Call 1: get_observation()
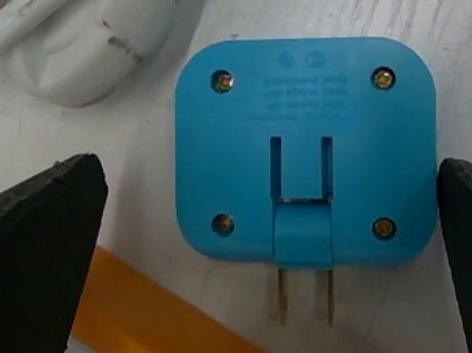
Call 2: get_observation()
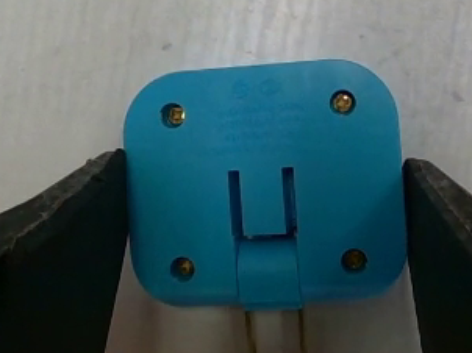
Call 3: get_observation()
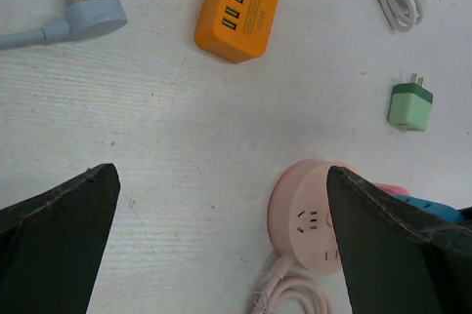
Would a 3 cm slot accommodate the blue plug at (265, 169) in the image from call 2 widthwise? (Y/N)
N
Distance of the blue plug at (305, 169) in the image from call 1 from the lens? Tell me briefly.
Depth: 15.0 cm.
